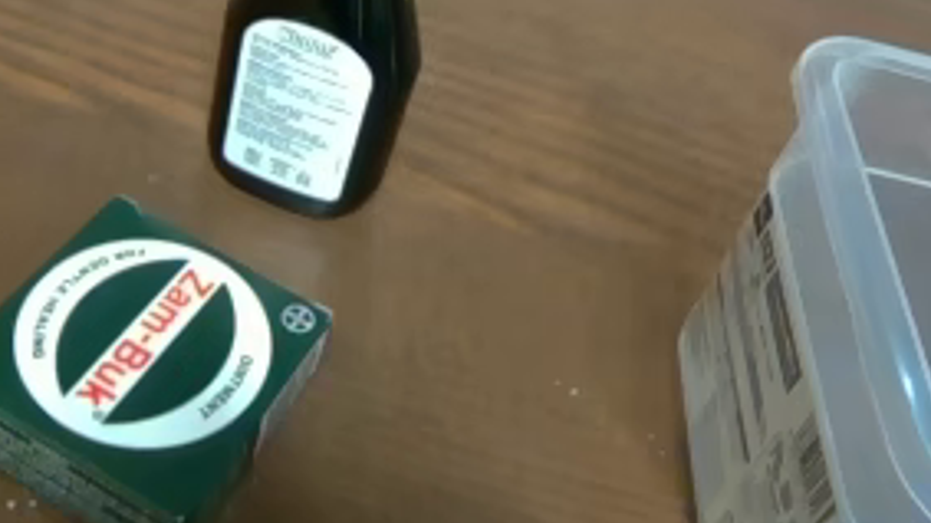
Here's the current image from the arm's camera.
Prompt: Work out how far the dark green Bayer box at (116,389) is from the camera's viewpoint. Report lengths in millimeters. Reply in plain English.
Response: The picture puts the dark green Bayer box at (116,389) at a depth of 229 millimetres.

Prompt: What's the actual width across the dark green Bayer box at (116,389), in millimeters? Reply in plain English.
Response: The span of the dark green Bayer box at (116,389) from edge to edge is 62 millimetres.

